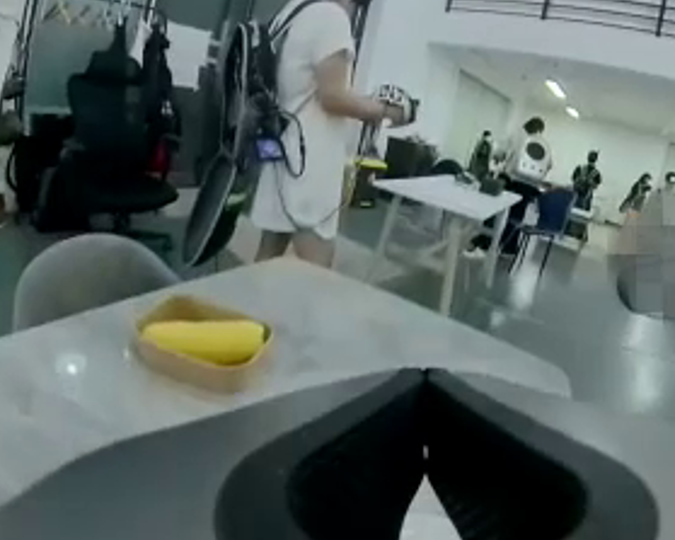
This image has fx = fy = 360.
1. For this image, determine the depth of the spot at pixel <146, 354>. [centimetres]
46.7 cm or so.
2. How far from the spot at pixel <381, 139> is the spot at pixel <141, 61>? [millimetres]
My estimate is 2864 mm.
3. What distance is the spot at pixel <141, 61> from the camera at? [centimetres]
It's about 221.9 cm away.
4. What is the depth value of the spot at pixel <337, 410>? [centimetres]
Somewhere near 8.8 cm.
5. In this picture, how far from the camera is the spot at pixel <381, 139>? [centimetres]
430.7 cm.
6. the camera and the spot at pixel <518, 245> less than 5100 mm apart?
yes
